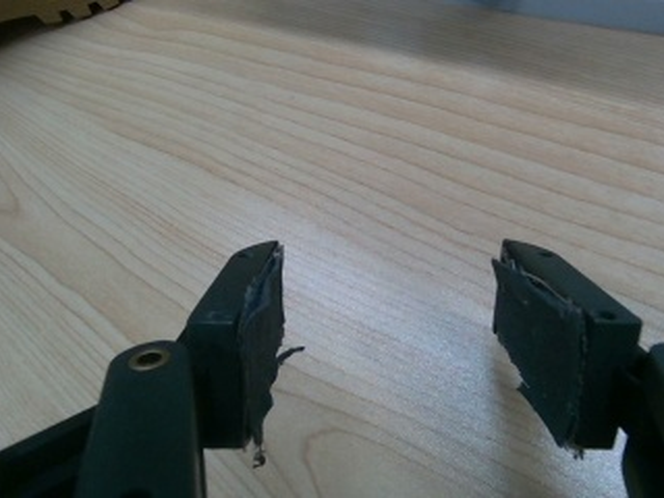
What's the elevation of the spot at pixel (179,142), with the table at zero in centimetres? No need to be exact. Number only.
0
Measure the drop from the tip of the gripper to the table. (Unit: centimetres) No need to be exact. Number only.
2
